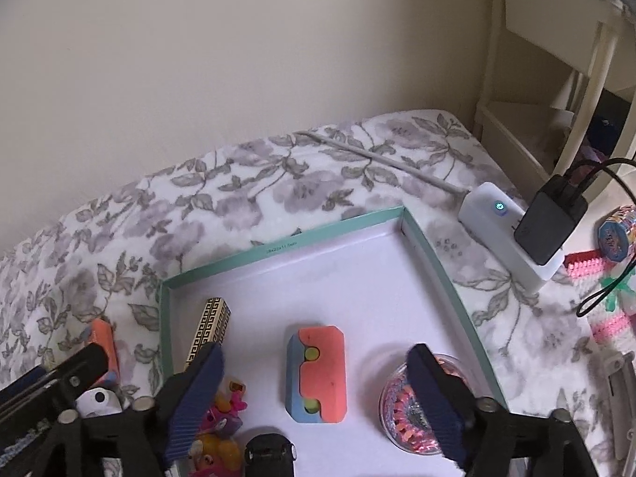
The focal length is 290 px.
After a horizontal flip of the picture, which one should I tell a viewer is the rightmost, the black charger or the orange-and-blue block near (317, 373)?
the orange-and-blue block
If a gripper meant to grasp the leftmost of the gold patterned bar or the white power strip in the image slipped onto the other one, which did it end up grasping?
the white power strip
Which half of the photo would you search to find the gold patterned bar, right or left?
left
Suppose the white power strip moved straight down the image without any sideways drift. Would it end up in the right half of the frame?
yes
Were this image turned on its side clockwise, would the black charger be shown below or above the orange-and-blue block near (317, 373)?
below
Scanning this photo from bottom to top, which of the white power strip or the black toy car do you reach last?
the white power strip
